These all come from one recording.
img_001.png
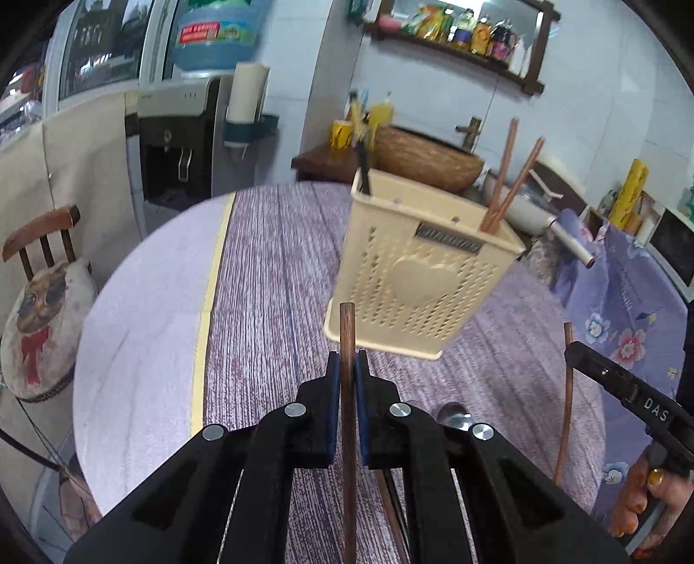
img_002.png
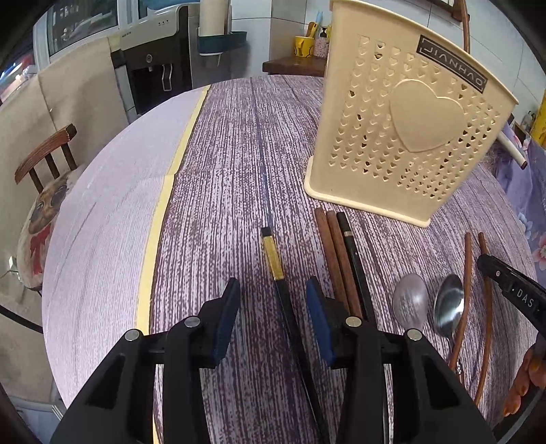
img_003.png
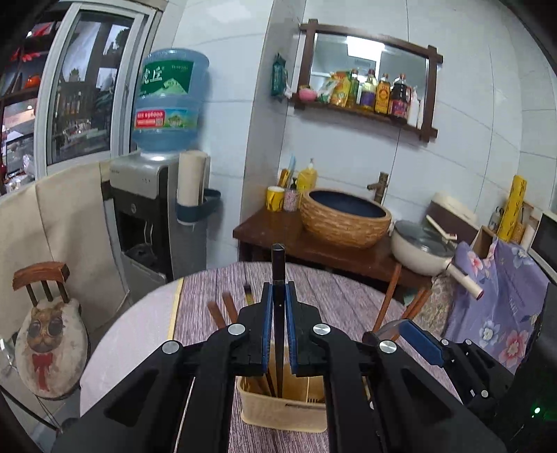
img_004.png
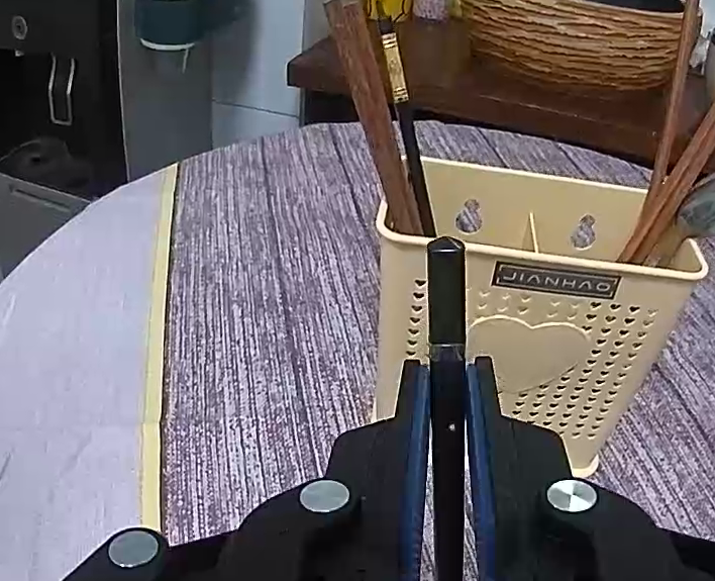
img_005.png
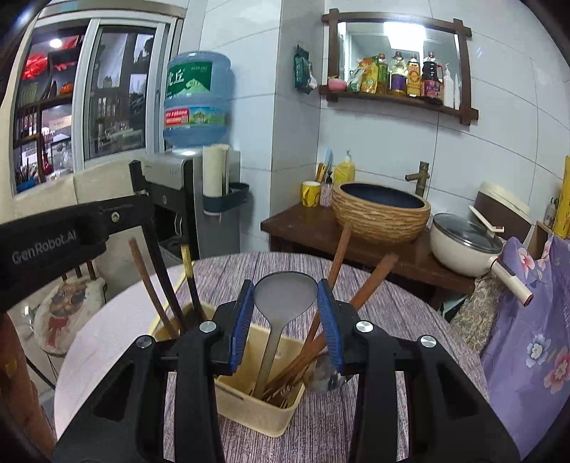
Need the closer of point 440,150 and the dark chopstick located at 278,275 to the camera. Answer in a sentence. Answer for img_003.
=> Of the two, point 440,150 and the dark chopstick located at 278,275, the one nearest the camera is the dark chopstick located at 278,275.
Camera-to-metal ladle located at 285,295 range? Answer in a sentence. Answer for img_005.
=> Measured from the camera, the metal ladle located at 285,295 is 118 millimeters away.
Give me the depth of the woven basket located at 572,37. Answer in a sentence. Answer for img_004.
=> Measured from the camera, the woven basket located at 572,37 is 719 millimeters away.
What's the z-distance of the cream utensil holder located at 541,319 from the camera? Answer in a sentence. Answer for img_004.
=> Looking through the camera, the cream utensil holder located at 541,319 is about 257 millimeters away.
